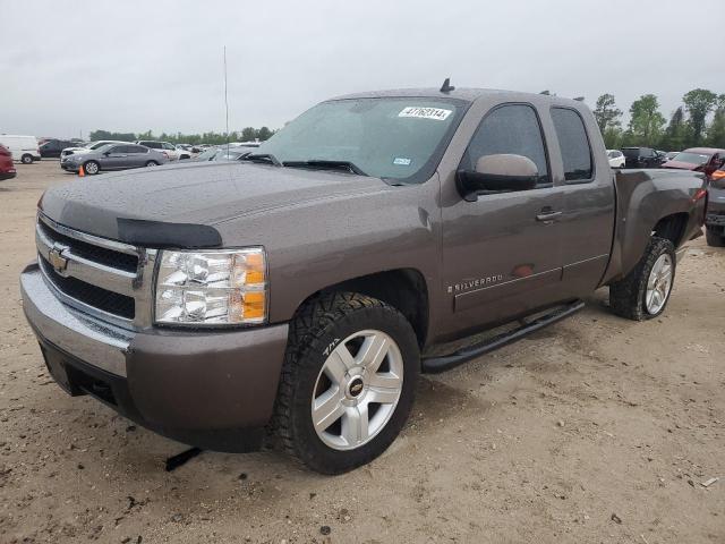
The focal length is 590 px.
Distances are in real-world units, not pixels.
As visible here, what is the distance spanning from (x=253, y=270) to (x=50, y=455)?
1.55 m

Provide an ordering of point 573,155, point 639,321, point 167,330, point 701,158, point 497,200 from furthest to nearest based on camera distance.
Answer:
point 701,158 > point 639,321 > point 573,155 > point 497,200 > point 167,330

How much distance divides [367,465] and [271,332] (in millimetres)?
977

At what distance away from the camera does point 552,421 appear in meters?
3.31

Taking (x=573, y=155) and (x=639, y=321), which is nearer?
(x=573, y=155)

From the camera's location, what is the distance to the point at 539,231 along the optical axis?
11.3 ft

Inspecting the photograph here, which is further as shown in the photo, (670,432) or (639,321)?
(639,321)

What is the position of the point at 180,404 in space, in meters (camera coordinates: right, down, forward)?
(-0.66, 0.48, 2.16)

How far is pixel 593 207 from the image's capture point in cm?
392

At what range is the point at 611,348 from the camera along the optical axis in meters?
4.52

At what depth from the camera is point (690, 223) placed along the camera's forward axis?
17.5ft

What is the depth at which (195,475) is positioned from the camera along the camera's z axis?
8.87 feet

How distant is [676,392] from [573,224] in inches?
49.3

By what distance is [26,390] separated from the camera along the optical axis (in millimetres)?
3471

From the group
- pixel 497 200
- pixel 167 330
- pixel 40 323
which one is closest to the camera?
pixel 167 330

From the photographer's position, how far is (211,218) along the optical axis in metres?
2.19

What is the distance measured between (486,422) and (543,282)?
0.95 meters

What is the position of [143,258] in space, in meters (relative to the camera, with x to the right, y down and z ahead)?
(-0.80, -0.05, 2.16)

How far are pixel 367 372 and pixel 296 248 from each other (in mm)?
737

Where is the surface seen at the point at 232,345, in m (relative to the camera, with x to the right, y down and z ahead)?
(-0.47, 0.27, 2.14)

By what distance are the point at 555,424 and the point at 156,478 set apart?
2092 mm

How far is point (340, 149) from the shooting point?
3.37 m

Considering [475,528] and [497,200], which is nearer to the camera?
[475,528]
